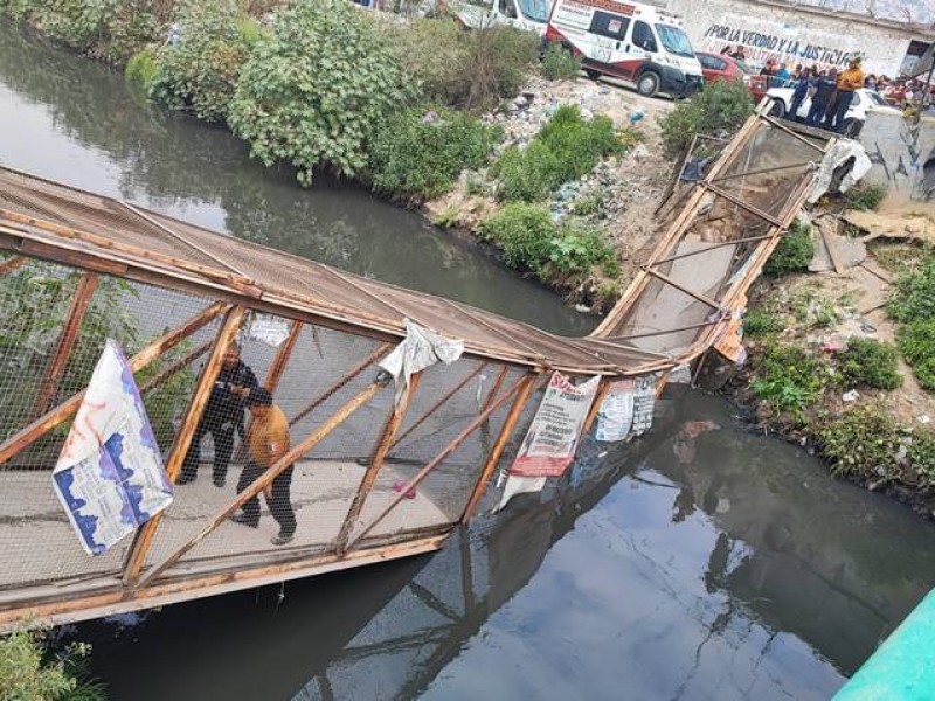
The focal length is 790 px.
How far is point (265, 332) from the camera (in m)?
4.520
